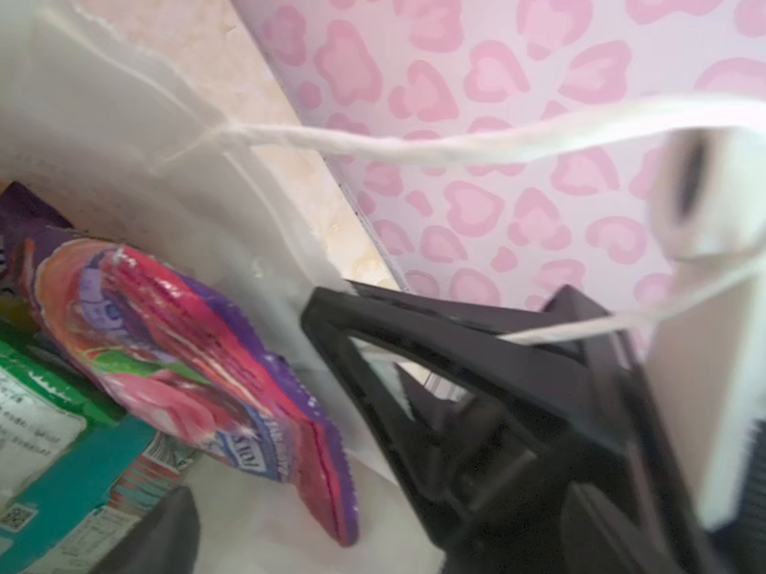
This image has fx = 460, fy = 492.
Cropping away the upper part of the picture bit by bit, which of the purple packet seen at (194, 351) or the teal packet seen at (121, 472) is the last to remain?
Answer:
The teal packet
If the next step is grabbing the teal packet seen at (121, 472), which way, left or right in the camera image, should the gripper head?
Answer:
Left
If a grayscale depth render shows close things white and distant things black, which would be whiter, the teal packet seen at (121, 472) or the purple packet seen at (194, 351)?
Answer:
The purple packet
